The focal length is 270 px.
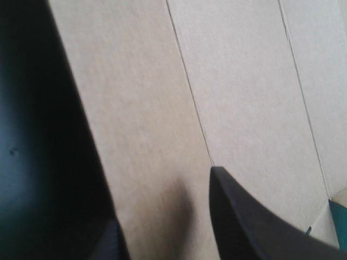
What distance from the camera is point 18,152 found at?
93 millimetres

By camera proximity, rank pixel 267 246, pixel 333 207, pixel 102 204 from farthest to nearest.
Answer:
pixel 333 207 → pixel 102 204 → pixel 267 246

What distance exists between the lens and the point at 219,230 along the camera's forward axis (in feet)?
0.333

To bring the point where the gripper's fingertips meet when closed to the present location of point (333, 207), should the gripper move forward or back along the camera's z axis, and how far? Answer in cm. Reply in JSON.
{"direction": "forward", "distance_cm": 13.5}

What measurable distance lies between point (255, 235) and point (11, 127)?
8.4 cm

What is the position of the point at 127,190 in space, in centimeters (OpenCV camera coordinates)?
(-1.5, 2.6, 9.2)

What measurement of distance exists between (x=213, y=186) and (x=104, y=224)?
4.7 cm

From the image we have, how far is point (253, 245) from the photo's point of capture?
6.2 centimetres

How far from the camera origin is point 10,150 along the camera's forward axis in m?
0.092

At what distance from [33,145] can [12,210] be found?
0.88 inches

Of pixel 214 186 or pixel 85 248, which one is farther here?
pixel 214 186

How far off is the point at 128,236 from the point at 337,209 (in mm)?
237

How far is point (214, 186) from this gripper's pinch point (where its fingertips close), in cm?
2.2

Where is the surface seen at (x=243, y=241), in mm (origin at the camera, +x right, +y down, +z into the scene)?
(19, 32, 70)

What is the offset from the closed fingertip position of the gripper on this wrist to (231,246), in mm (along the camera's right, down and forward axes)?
(17, 9, -36)

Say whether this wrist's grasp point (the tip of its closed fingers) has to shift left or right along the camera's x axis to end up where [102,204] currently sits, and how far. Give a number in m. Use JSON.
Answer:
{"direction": "left", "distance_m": 0.024}

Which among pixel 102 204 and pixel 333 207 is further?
pixel 333 207

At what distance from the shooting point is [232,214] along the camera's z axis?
0.270 feet

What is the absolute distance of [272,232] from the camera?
0.225 feet

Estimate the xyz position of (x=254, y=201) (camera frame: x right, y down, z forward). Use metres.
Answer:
(0.027, 0.027, 0.086)

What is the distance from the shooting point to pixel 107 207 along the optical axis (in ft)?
0.276

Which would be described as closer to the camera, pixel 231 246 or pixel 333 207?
pixel 231 246

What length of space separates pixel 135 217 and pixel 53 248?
36 millimetres

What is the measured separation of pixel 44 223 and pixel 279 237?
0.078 metres

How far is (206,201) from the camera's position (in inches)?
5.21

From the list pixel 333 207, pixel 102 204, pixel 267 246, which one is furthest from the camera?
pixel 333 207

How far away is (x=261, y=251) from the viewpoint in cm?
6.0
